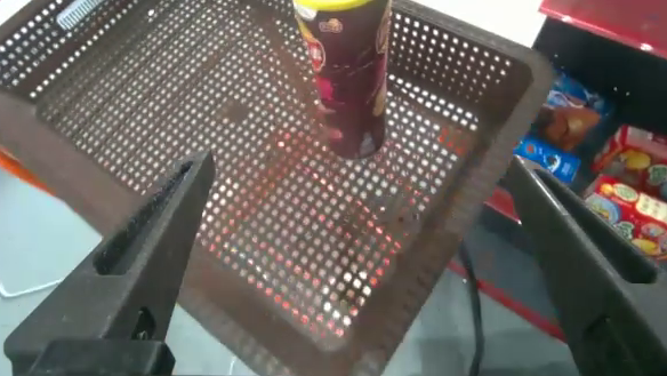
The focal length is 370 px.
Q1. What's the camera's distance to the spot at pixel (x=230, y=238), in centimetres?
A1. around 38.6 centimetres

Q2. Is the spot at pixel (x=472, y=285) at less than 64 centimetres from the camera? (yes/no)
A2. no

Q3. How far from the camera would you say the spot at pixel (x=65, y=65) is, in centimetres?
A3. around 49.1 centimetres

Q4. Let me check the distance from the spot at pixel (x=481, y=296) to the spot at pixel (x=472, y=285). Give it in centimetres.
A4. around 4.9 centimetres

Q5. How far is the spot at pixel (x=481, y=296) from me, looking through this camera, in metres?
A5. around 1.118 metres

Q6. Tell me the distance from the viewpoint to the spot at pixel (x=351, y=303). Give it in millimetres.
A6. around 354 millimetres

